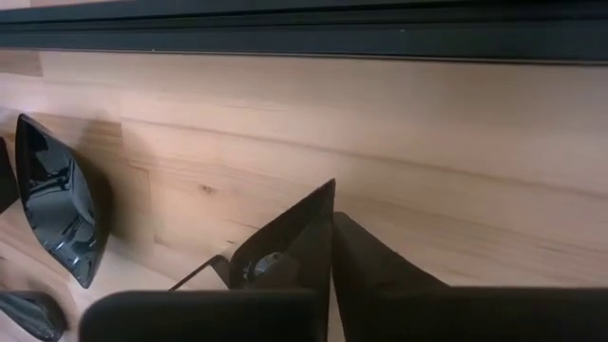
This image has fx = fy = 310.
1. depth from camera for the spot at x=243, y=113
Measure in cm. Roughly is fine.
about 14 cm
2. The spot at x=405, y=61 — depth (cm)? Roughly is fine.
about 10 cm
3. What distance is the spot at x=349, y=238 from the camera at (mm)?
about 83 mm
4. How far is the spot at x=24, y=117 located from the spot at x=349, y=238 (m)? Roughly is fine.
about 0.21 m
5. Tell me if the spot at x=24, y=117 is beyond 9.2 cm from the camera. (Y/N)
Y
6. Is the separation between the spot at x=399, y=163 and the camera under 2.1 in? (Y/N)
N
